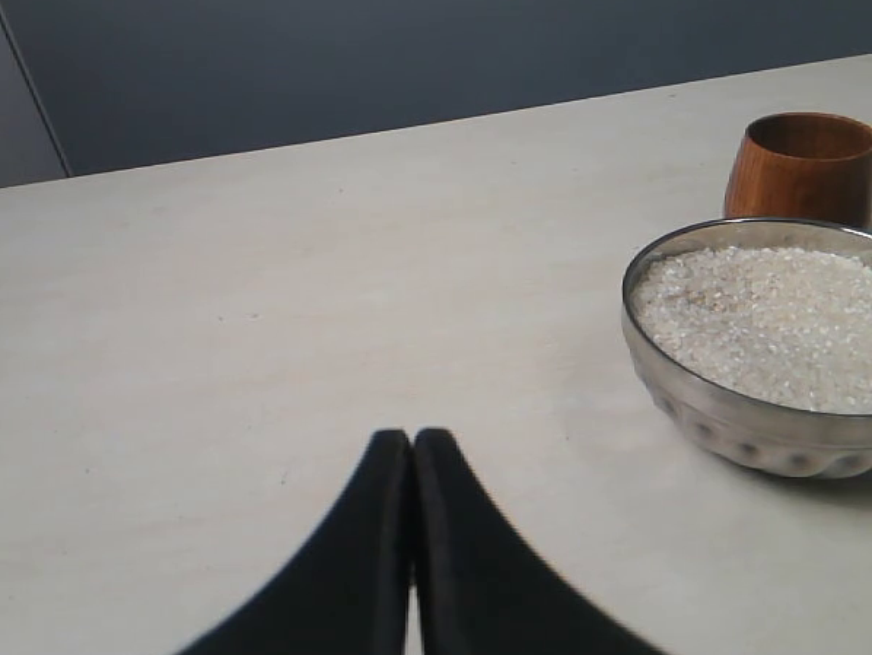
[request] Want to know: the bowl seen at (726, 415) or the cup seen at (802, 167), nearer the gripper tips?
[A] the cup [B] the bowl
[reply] [B]
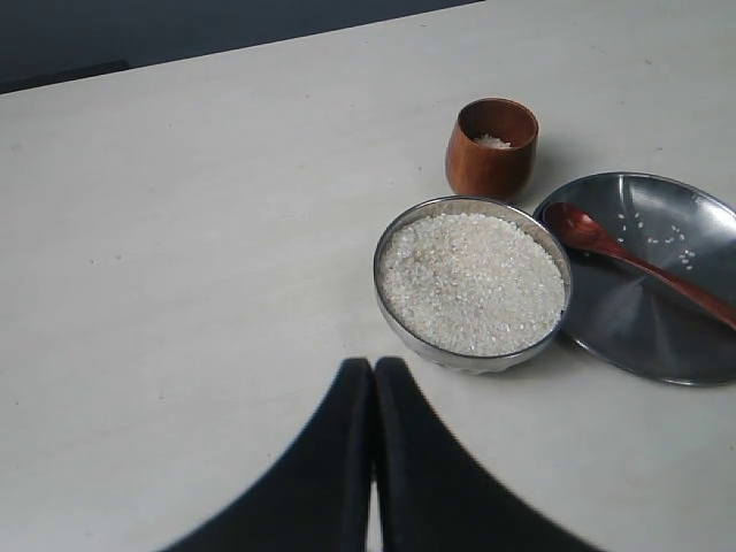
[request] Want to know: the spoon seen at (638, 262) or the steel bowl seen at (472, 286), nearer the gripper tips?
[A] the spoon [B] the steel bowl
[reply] [B]
